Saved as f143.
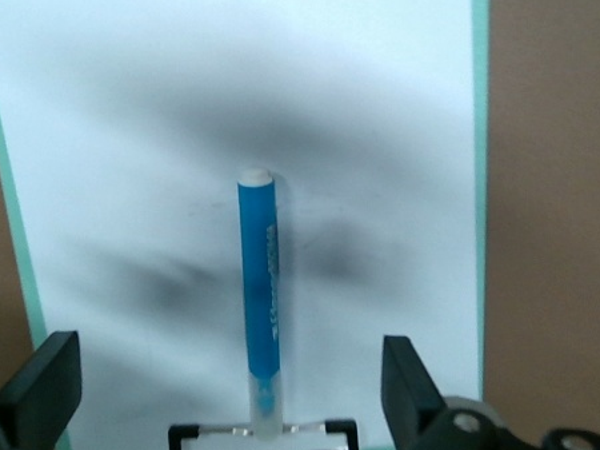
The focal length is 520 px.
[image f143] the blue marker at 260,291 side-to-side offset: 0.7 centimetres right
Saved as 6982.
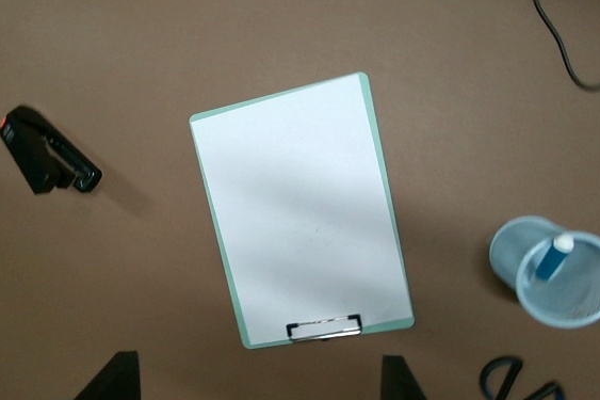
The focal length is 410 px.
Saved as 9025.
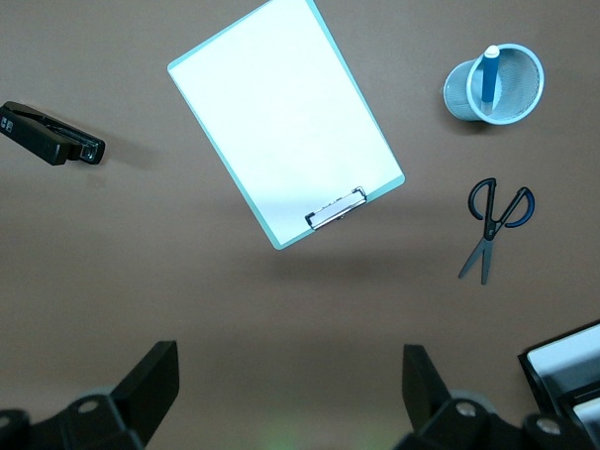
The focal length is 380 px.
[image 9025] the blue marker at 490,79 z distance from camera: 46.0 centimetres
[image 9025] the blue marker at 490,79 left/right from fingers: 22.1 centimetres right
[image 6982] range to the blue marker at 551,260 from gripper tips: 33.6 centimetres
